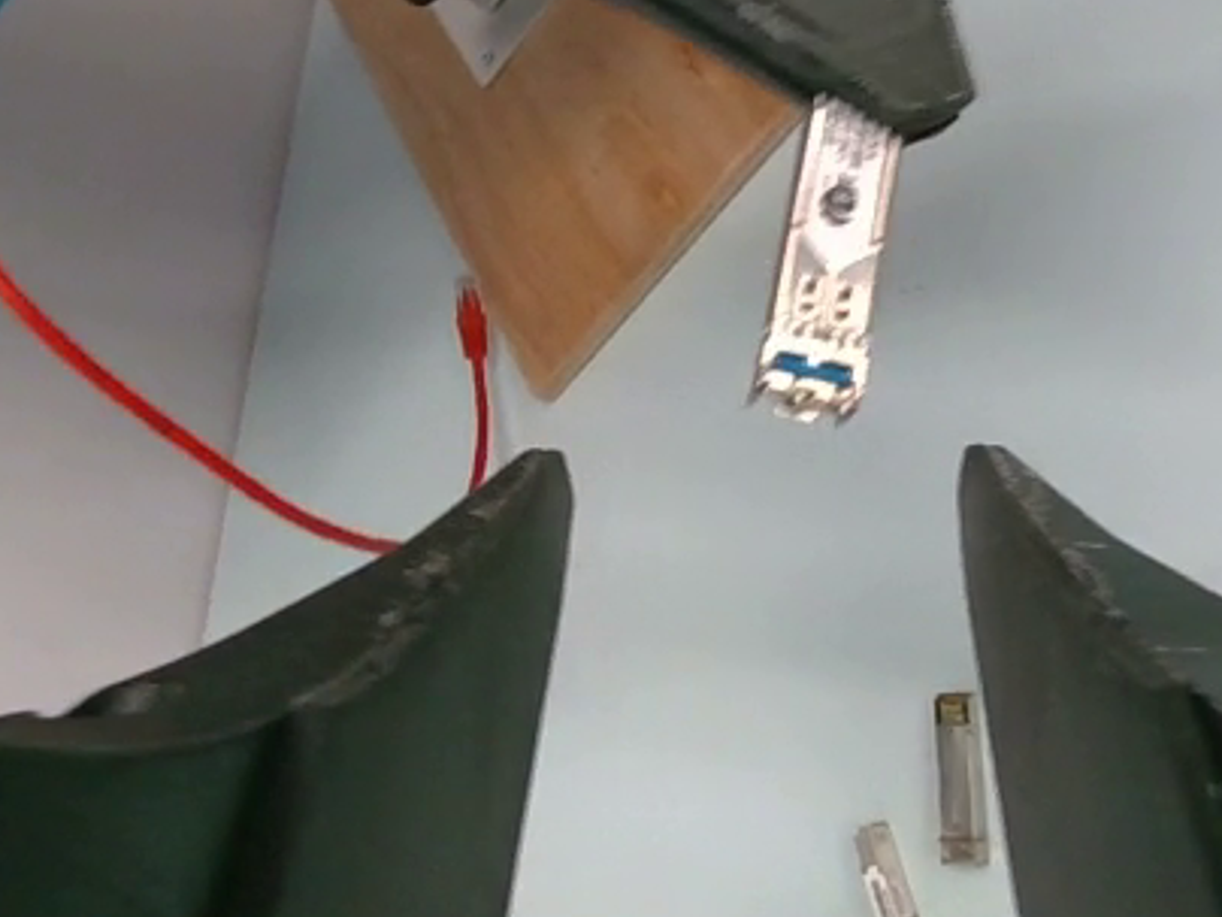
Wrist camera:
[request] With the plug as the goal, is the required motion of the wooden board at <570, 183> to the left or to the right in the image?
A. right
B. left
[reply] A. right
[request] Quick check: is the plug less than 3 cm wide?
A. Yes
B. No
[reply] A. Yes
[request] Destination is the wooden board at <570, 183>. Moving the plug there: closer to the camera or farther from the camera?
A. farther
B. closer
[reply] A. farther
